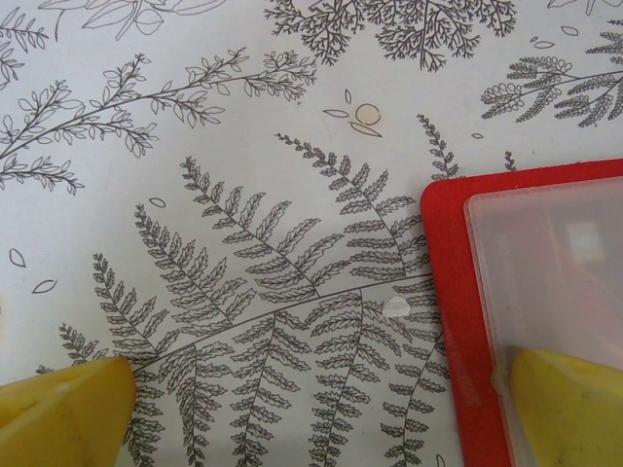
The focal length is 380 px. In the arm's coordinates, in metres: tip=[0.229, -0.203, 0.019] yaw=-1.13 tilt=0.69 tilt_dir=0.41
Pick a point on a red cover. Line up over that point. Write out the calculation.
Red cover: pixel (481, 423)
Where the gripper would land: (321, 369)
Error right in the image: about 0.040 m
Error up in the image: about -0.013 m
Image right, in the arm's axes = (cos(yaw), sin(yaw)) = (cos(-1.13), sin(-1.13)) = (0.427, -0.904)
Image up, in the arm's axes = (-sin(yaw), cos(yaw)) = (0.904, 0.427)
Move = error right * image right + error up * image up = 0.040 * (0.427, -0.904) + (-0.013) * (0.904, 0.427) = (0.005, -0.042) m
Target = tip + move = (0.229, -0.203) + (0.005, -0.042) = (0.234, -0.245) m
Distance to move = sqrt(0.005^2 + (-0.042)^2) = 0.042 m
Lined up to begin with (within 0.02 m)? 0.042 >= 0.02, so no
